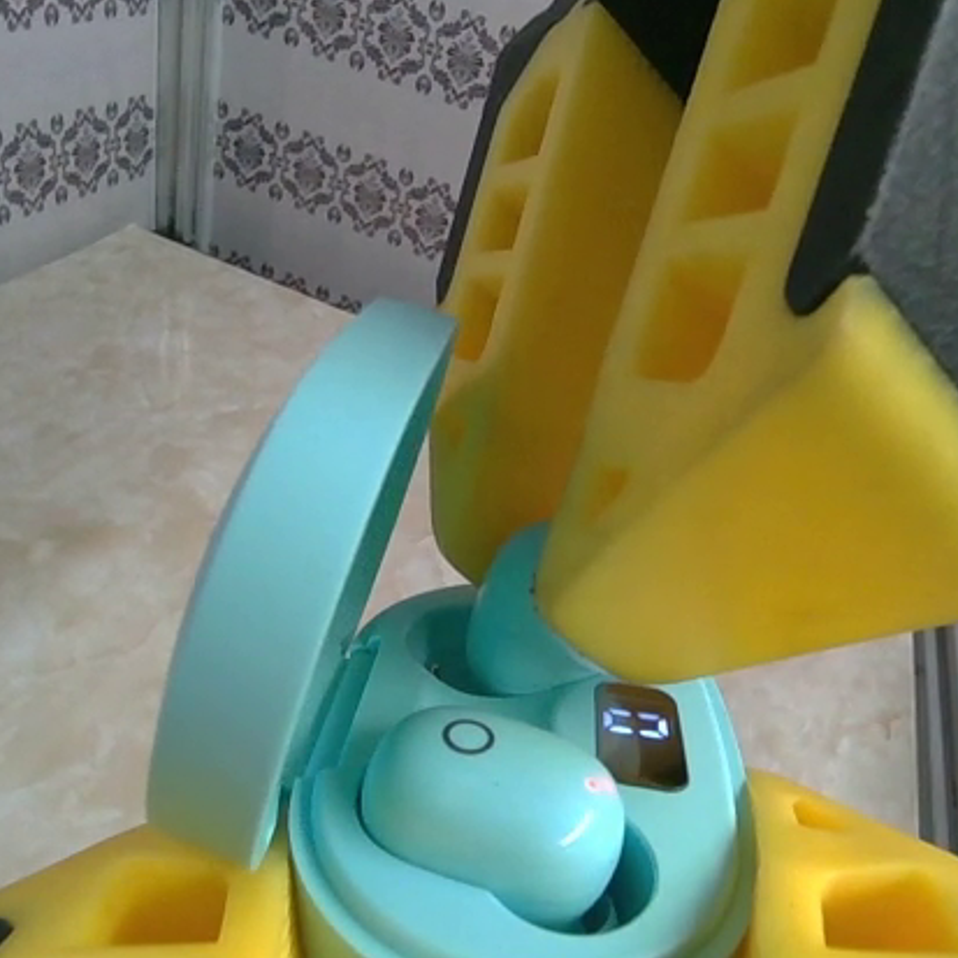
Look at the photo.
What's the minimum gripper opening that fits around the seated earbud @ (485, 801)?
Approximately 0.014 m.
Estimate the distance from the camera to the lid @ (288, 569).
Approximately 0.067 m.
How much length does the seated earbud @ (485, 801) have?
Approximately 0.022 m.
